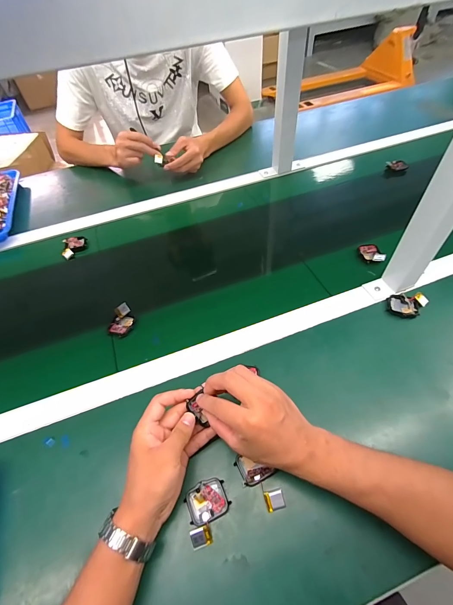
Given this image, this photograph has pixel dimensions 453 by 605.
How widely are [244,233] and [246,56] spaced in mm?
996

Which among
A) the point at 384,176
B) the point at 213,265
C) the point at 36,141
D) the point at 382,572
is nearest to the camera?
the point at 382,572

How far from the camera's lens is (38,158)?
1855 millimetres

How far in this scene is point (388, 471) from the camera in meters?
0.291

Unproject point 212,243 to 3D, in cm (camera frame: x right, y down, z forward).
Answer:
(-5.2, -22.3, 112.2)

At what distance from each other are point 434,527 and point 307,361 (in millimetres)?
221

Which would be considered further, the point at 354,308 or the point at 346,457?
the point at 354,308

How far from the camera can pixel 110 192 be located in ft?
2.574

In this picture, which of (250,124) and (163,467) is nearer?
(163,467)

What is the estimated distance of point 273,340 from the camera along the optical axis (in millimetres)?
465

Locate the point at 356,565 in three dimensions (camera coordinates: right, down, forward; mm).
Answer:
(132, 267, 299)

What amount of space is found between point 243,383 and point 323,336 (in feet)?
0.655

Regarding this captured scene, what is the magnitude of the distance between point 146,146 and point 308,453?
720 mm

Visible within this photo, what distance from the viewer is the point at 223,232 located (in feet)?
3.636

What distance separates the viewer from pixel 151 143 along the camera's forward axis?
0.703 meters

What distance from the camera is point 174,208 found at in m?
1.066

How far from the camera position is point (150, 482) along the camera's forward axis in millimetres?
294

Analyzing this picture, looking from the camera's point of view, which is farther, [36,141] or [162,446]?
[36,141]

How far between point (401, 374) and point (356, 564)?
0.764 feet

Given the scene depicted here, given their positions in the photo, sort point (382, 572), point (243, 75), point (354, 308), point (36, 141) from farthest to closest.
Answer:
point (36, 141) → point (243, 75) → point (354, 308) → point (382, 572)

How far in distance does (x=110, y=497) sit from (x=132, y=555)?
9.1 centimetres

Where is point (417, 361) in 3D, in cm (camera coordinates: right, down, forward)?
(27.7, 8.6, 42.5)

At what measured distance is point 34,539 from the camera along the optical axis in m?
0.325
